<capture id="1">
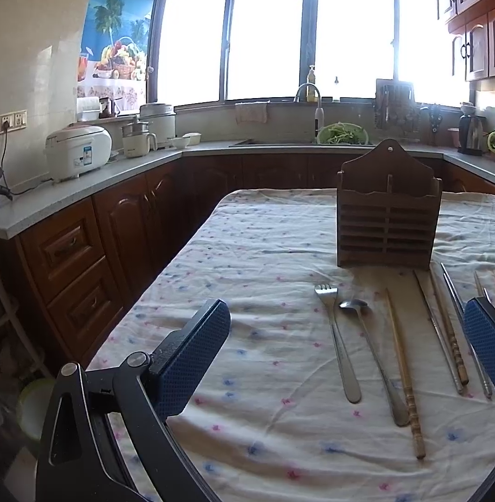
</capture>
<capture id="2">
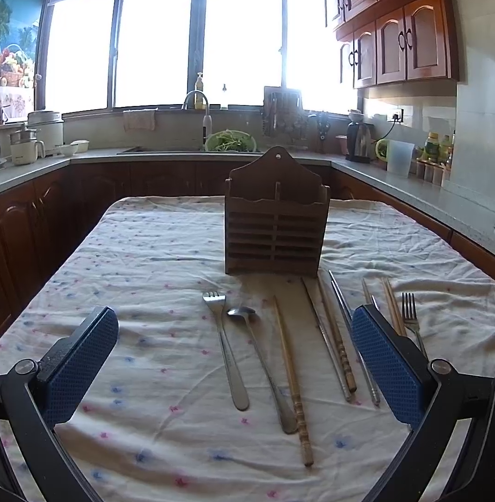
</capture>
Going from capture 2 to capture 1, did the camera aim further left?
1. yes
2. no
1
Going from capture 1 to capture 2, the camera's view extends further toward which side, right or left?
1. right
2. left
1
